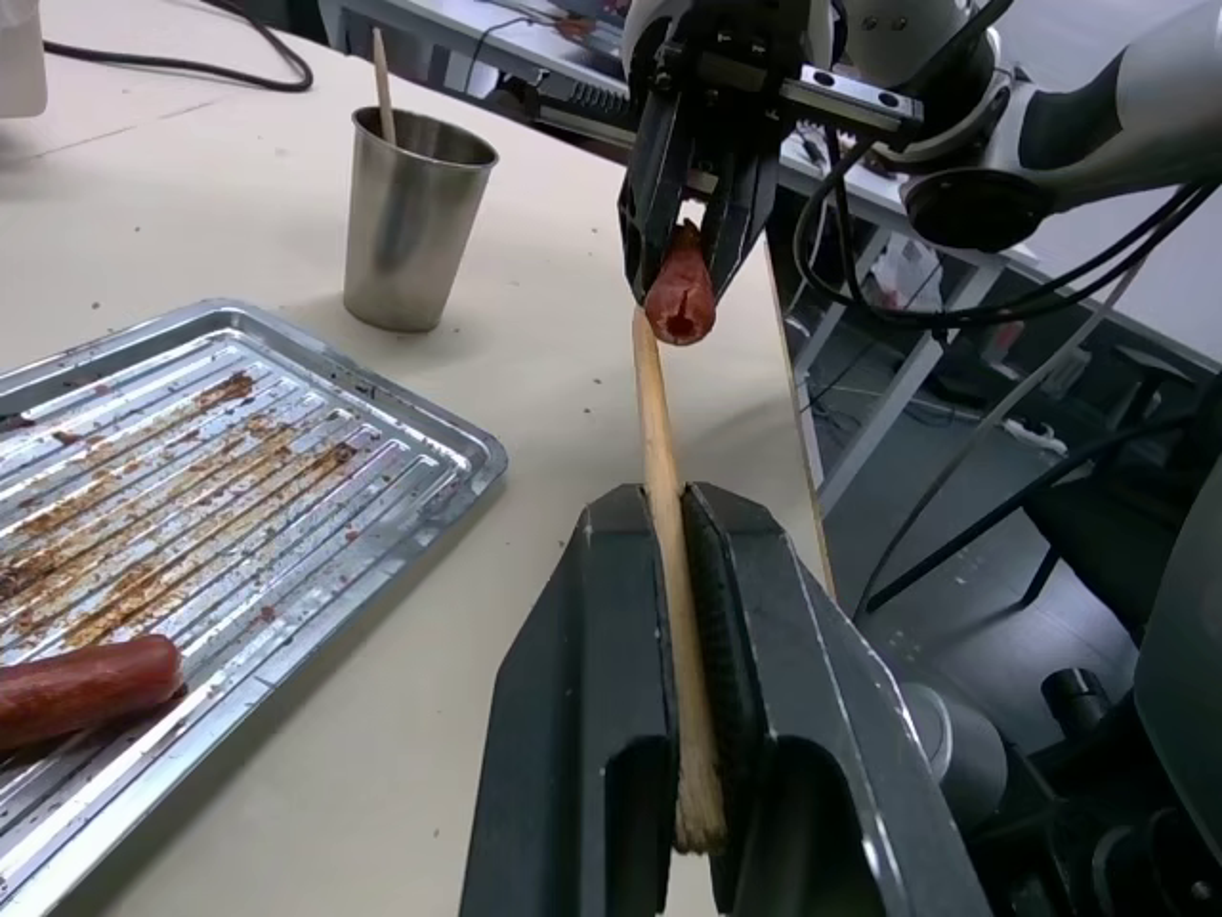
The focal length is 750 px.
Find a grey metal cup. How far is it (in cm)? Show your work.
Position in the image: (419, 218)
Endpoints: (414, 332), (426, 118)
Apparent size = sqrt((426 - 414)**2 + (332 - 118)**2) = 214 px
Physical size ~ 10.2 cm
Depth = focal length * physical size / apparent size = 750 * 10.2 / 214 = 35.7 cm
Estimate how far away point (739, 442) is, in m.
0.39
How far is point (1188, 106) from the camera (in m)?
0.30
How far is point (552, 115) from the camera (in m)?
0.23
